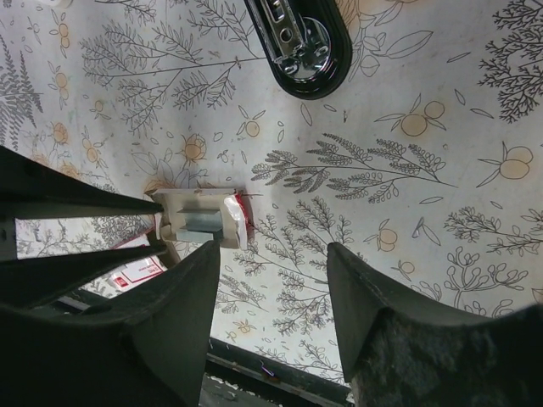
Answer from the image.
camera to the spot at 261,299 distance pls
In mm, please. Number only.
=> 235
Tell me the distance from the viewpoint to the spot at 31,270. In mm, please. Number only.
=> 133
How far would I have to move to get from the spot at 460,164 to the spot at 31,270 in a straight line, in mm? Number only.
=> 194
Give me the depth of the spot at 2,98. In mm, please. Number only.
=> 298
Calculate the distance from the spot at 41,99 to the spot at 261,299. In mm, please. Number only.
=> 246
